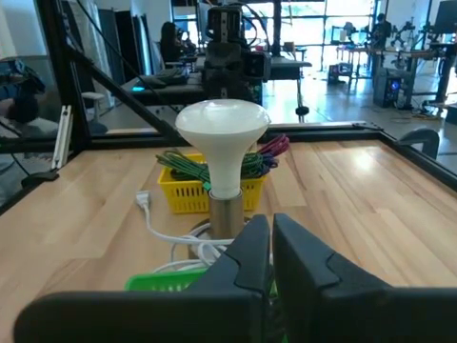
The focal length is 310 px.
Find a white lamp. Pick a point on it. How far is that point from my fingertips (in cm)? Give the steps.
Where the fingertips would meet: at (272, 225), depth ≈ 10.9 cm
White lamp: at (221, 124), depth ≈ 28.3 cm
Forward = object depth − fingertip depth = 28.3 − 10.9 = 17.4 cm
Right of the fingertips ≈ -3.0 cm
Down from the fingertips ≈ -6.3 cm
Distance = √(forward² + right² + down²) = √(17.4² + (-3.0)² + (-6.3)²) = 18.7 cm
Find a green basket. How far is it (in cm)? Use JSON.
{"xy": [172, 281], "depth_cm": 25.0}
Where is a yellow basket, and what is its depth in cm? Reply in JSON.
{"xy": [185, 191], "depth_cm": 43.0}
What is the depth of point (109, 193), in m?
0.523
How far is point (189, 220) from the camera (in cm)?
43.8
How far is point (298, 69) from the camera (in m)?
1.265
